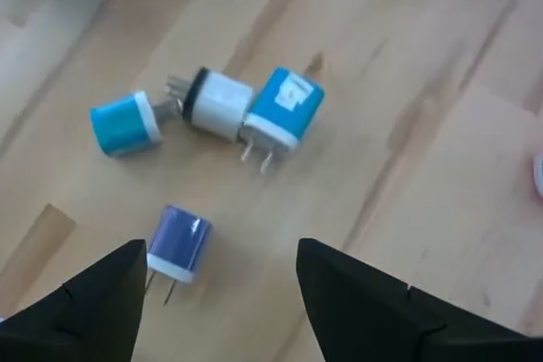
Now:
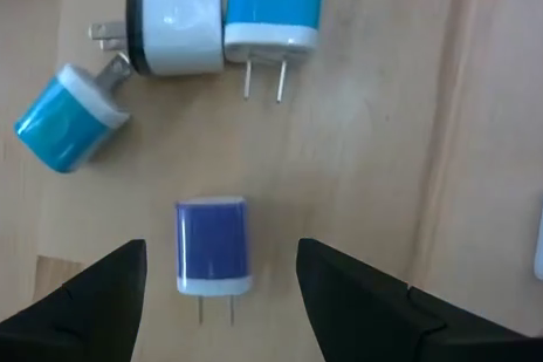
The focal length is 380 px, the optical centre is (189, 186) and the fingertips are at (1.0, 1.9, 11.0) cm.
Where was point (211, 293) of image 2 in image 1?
[163, 270]
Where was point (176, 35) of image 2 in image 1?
[216, 105]
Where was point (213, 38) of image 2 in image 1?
[238, 117]
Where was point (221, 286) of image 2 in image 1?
[172, 269]
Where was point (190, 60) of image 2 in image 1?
[217, 124]
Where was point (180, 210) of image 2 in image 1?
[170, 209]
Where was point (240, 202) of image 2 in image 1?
[210, 222]
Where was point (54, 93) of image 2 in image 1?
[127, 101]
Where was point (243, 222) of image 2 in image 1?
[205, 238]
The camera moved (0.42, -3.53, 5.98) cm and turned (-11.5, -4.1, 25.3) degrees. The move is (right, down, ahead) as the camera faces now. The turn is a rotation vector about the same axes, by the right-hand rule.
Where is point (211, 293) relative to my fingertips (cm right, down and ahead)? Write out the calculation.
Same point in image 1: (163, 270)
Lens distortion: small
Without the rotation = (163, 270) rotated by (11.5, 4.1, -25.3) degrees = (211, 192)
Shift in y = 192 - 293 = -101 px
Pixels from centre = 192 - 186 = 6 px
Depth = (focal length * move down - pixels from centre * move ahead) / shift = (380 * (-3.53) - 6 * 5.98) / (-101) = (-1341.4 - 35.88) / (-101) = -1377.28 / (-101) = 13.6 cm
Right of the camera = (x - centre x) * depth / focal length = (211 - 189) * 13.6 / 380 = 0.8 cm
Down from the camera = (y - centre y) * depth / focal length = (293 - 186) * 13.6 / 380 = 3.8 cm
From the fingertips = (right, down, depth) - fingertips = (0.8, 3.8, 13.6) - (1.0, 1.9, 11.0) = (-0.2, 1.9, 2.6) cm
Between the fingers? no
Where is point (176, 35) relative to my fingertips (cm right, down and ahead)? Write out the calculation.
Same point in image 1: (216, 105)
Lens distortion: small
Without the rotation = (216, 105) rotated by (11.5, 4.1, -25.3) degrees = (188, 12)
Shift in y = 12 - 35 = -23 px
Pixels from centre = 12 - 186 = -174 px
Depth = (focal length * move down - pixels from centre * move ahead) / shift = (380 * (-3.53) - (-174) * 5.98) / (-23) = (-1341.4 - (-1040.52)) / (-23) = -300.88 / (-23) = 13.1 cm
Right of the camera = (x - centre x) * depth / focal length = (176 - 189) * 13.1 / 380 = -0.4 cm
Down from the camera = (y - centre y) * depth / focal length = (35 - 186) * 13.1 / 380 = -5.2 cm
From the fingertips = (right, down, depth) - fingertips = (-0.4, -5.2, 13.1) - (1.0, 1.9, 11.0) = (-1.4, -7.1, 2.1) cm
Between the fingers? no
